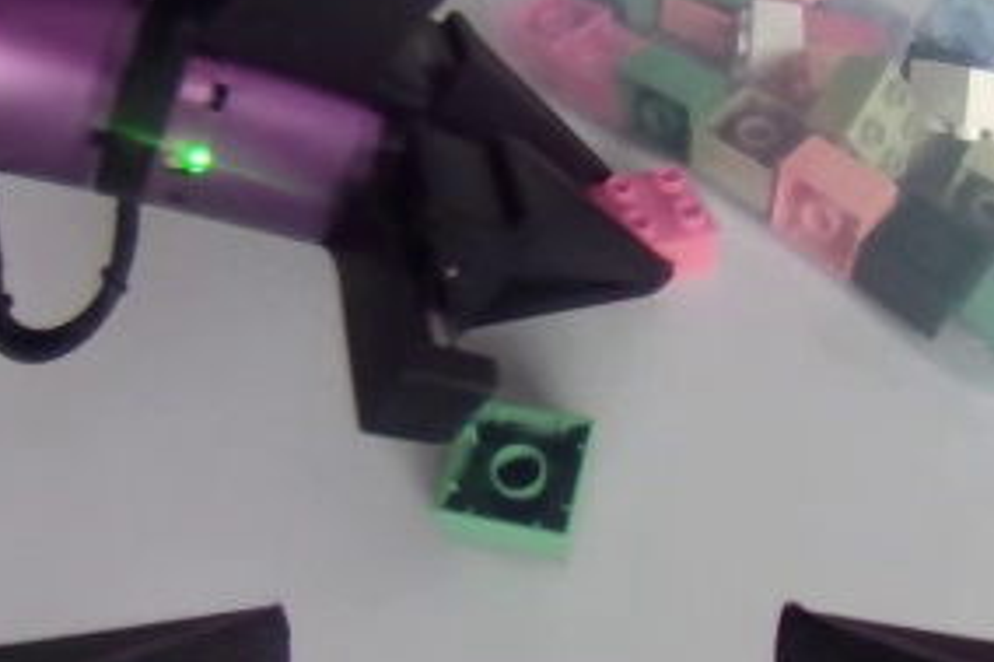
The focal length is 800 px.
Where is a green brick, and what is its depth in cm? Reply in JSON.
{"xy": [509, 495], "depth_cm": 18.5}
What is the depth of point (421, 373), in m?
0.14
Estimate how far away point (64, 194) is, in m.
0.29
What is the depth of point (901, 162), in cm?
21.7
